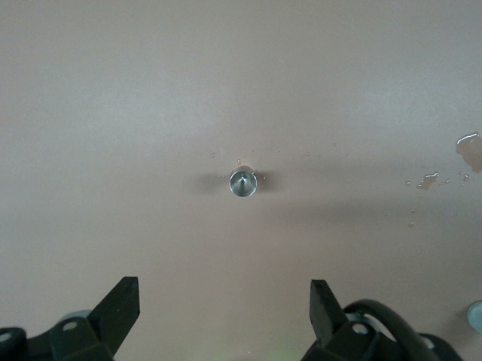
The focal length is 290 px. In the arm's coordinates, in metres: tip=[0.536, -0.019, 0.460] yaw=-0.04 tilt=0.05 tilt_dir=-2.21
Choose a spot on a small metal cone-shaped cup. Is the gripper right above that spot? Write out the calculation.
Small metal cone-shaped cup: pixel (243, 182)
Spot straight below the gripper: (244, 187)
Gap right in the image ≈ 0.000 m
Gap up in the image ≈ 0.011 m
Image right, in the arm's axes = (cos(yaw), sin(yaw)) = (cos(-0.04), sin(-0.04)) = (0.999, -0.040)
Image up, in the arm's axes = (-sin(yaw), cos(yaw)) = (0.040, 0.999)
Move = gap right × image right + gap up × image up = 0.000 × (0.999, -0.040) + 0.011 × (0.040, 0.999) = (0.000, 0.011) m
New position = tip + move = (0.536, -0.019) + (0.000, 0.011) = (0.536, -0.008) m
Distance to move = √(0.000² + 0.011²) = 0.011 m
Lined up (within 0.02 m)? 0.011 < 0.02, so yes
